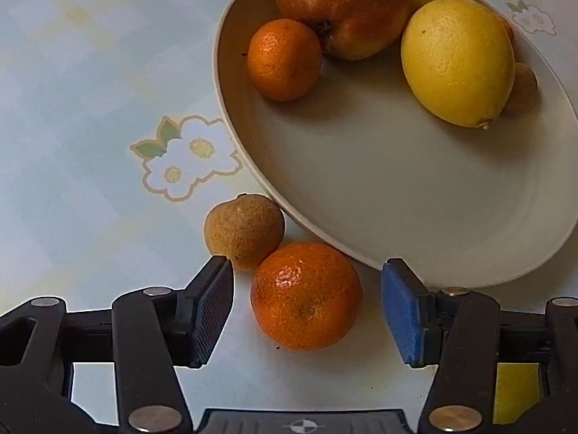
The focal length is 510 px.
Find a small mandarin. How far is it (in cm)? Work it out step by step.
Pixel: (285, 60)
Edge pixels: (269, 100), (297, 22)
Apparent size = √((297 - 269)² + (100 - 22)²) = 83 px
Physical size ≈ 3.6 cm
Depth = focal length × physical size / apparent size = 510 × 3.6 / 83 = 22.1 cm
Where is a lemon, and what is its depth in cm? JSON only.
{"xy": [459, 62], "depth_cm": 21.8}
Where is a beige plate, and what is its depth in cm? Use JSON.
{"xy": [384, 205], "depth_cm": 21.7}
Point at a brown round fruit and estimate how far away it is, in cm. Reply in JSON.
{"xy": [245, 233], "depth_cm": 17.1}
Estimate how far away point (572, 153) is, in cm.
24.6
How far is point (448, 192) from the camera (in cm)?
23.1
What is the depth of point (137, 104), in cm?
21.6
